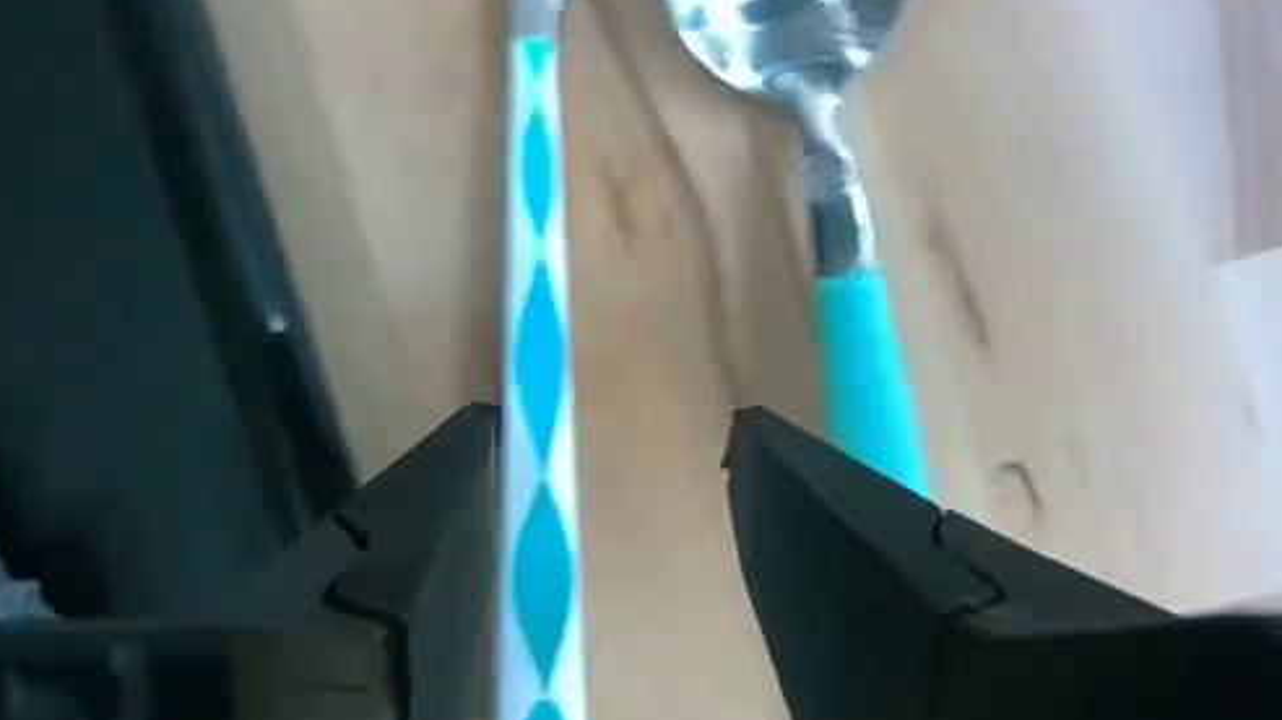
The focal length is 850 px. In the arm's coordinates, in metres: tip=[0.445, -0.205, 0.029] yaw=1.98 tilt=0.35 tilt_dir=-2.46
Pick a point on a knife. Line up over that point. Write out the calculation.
Knife: pixel (536, 287)
Spot straight below the gripper: (632, 418)
Gap right in the picture ≈ -0.015 m
Gap up in the picture ≈ 0.023 m
Picture right, in the arm's axes = (cos(yaw), sin(yaw)) = (cos(1.98), sin(1.98)) = (-0.398, 0.917)
Picture up, in the arm's axes = (-sin(yaw), cos(yaw)) = (-0.917, -0.398)
Move = gap right × picture right + gap up × picture up = -0.015 × (-0.398, 0.917) + 0.023 × (-0.917, -0.398) = (-0.015, -0.023) m
Goal = tip + move = (0.445, -0.205) + (-0.015, -0.023) = (0.430, -0.228) m
Length of the move = √((-0.015)² + (-0.023)²) = 0.027 m
Lined up to begin with (within 0.02 m)? 0.027 ≥ 0.02, so no
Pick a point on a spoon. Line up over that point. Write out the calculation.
Spoon: pixel (828, 79)
Spot straight below the gripper: (632, 418)
Gap right in the picture ≈ 0.032 m
Gap up in the picture ≈ 0.056 m
Picture right, in the arm's axes = (cos(yaw), sin(yaw)) = (cos(1.98), sin(1.98)) = (-0.398, 0.917)
Picture up, in the arm's axes = (-sin(yaw), cos(yaw)) = (-0.917, -0.398)
Move = gap right × picture right + gap up × picture up = 0.032 × (-0.398, 0.917) + 0.056 × (-0.917, -0.398) = (-0.064, 0.007) m
Goal = tip + move = (0.445, -0.205) + (-0.064, 0.007) = (0.381, -0.198) m
Length of the move = √((-0.064)² + 0.007²) = 0.064 m
Lined up to begin with (within 0.02 m)? 0.064 ≥ 0.02, so no
